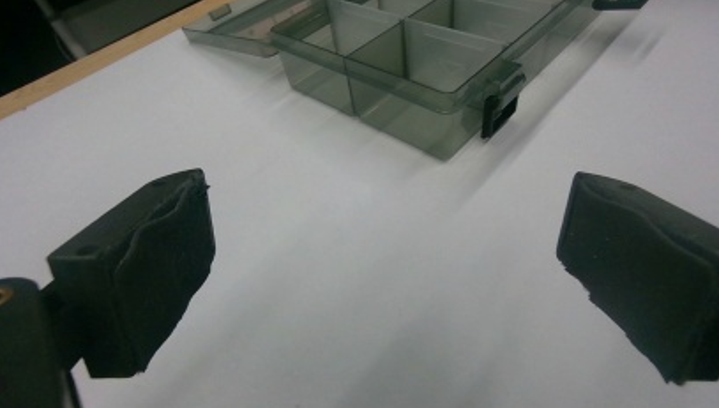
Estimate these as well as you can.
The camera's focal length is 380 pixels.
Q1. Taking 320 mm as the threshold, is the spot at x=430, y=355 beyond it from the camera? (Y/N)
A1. N.

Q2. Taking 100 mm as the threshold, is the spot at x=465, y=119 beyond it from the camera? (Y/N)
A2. Y.

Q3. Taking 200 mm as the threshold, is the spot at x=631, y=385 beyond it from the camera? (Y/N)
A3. N.

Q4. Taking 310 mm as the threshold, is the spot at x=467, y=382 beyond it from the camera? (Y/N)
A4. N.

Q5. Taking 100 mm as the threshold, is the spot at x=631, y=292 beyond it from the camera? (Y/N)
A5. N.

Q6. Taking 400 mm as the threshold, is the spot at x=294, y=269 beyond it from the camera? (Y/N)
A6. N.

